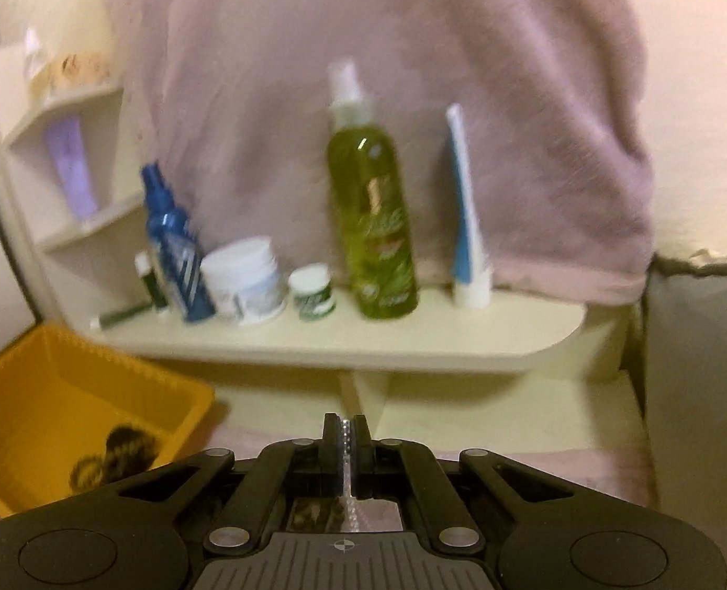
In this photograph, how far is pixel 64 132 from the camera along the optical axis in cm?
23.4

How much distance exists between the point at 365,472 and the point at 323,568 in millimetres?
44

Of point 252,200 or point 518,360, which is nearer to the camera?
point 518,360

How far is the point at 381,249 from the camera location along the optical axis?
0.233 metres

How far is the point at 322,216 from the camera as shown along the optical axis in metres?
0.273

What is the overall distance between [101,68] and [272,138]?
0.705 feet

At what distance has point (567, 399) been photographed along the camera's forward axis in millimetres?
250

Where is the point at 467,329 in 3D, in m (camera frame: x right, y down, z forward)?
(0.066, 0.021, 0.213)

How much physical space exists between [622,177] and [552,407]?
0.616 feet

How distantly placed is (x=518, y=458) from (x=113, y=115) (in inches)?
18.73

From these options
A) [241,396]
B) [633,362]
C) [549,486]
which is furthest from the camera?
[241,396]

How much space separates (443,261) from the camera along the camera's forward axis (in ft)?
0.848

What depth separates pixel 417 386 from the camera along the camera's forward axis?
0.313m

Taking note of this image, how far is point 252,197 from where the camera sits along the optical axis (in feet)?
0.908

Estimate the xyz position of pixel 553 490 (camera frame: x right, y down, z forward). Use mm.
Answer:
(47, 46, 66)

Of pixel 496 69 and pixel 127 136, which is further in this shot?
pixel 127 136

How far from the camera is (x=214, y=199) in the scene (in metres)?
0.281

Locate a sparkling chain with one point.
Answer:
(347,469)
